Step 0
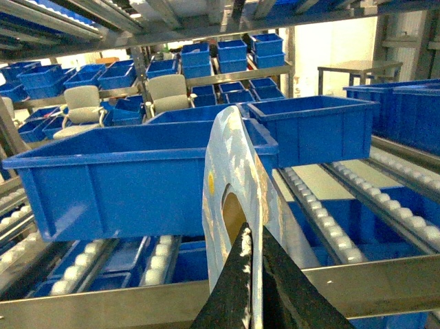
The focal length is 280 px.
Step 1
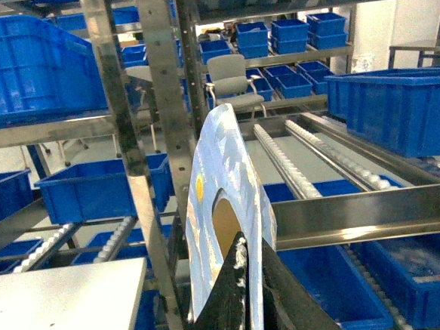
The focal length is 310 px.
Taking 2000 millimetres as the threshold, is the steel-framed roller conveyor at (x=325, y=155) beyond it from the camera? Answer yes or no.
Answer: no
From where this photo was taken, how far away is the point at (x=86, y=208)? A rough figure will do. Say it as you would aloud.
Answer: one thousand one hundred fourteen millimetres
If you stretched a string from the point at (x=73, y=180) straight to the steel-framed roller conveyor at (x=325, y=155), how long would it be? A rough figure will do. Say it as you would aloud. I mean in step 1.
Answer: eight hundred fifty-four millimetres
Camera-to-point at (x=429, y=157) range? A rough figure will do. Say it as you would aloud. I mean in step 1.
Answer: six hundred seventy-six millimetres
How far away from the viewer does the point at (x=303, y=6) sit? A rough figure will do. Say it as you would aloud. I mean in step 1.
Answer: one thousand one hundred fifty-three millimetres
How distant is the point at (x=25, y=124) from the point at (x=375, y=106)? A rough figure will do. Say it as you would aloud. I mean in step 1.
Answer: seven hundred ninety-three millimetres
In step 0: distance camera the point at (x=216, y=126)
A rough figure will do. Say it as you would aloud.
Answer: one hundred forty-nine millimetres
